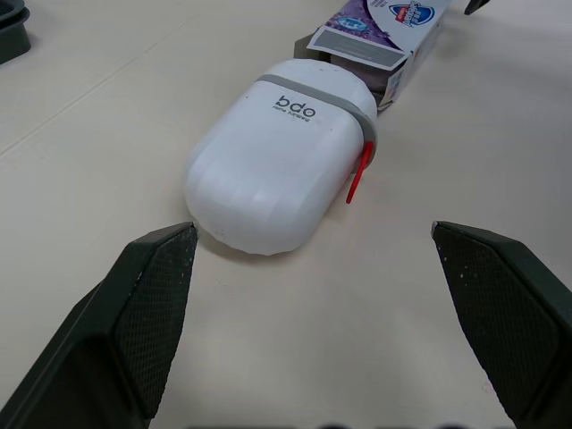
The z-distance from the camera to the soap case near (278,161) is 0.142 metres.
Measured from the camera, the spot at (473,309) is 0.082 metres away.
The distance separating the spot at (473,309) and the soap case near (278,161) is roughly 0.088 metres.
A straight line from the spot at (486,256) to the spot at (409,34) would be 0.192 metres long.
